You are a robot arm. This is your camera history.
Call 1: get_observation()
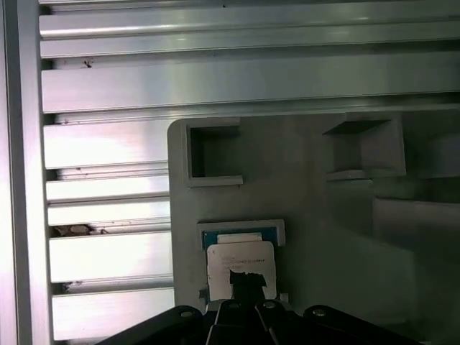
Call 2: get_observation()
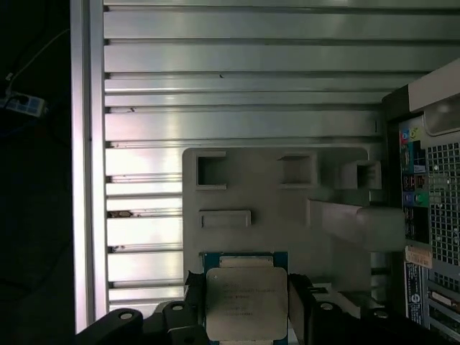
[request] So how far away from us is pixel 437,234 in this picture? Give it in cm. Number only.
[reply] 27.4
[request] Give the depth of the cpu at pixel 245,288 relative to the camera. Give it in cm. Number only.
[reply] 14.8
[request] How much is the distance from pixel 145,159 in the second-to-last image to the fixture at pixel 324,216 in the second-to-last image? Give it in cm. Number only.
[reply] 13.1
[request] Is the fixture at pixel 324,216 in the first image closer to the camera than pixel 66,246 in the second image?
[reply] yep
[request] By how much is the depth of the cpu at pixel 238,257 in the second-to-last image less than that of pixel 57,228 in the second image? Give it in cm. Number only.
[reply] 93.2
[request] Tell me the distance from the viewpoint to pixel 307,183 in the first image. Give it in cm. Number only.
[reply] 19.7
